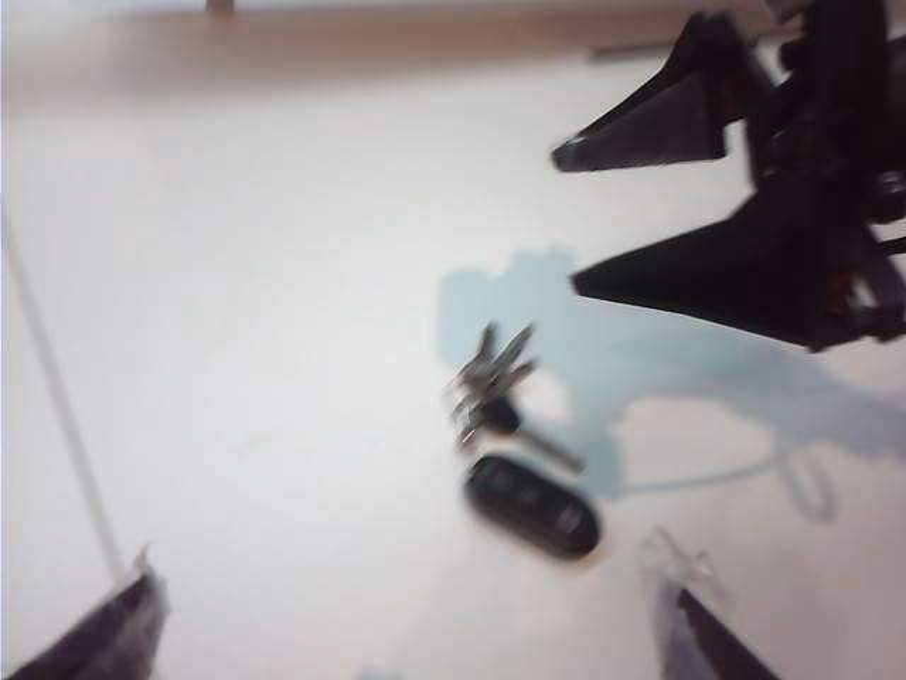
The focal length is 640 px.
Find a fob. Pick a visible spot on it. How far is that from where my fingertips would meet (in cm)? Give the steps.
Where the fingertips would meet: at (402, 599), depth ≈ 9.5 cm
Fob: at (507, 492), depth ≈ 30.6 cm
Ahead = object depth - fingertip depth = 30.6 - 9.5 = 21.1 cm
Right of the fingertips ≈ 2.9 cm
Down from the fingertips ≈ 3.4 cm
Distance = √(ahead² + right² + down²) = √(21.1² + 2.9² + 3.4²) = 21.6 cm
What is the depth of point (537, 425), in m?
0.35
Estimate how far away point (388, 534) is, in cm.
29.8
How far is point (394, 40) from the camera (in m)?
0.59
